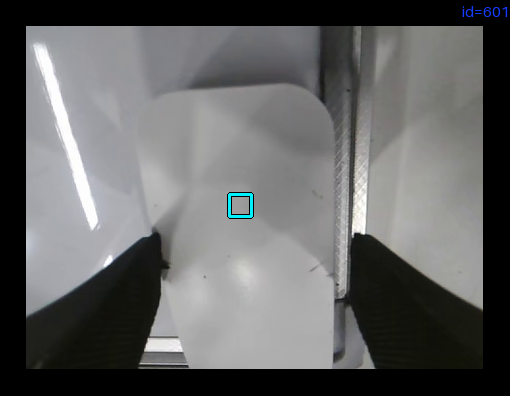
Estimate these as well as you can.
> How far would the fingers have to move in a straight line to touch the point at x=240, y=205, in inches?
Around 0.7 inches to the point at x=240, y=205.
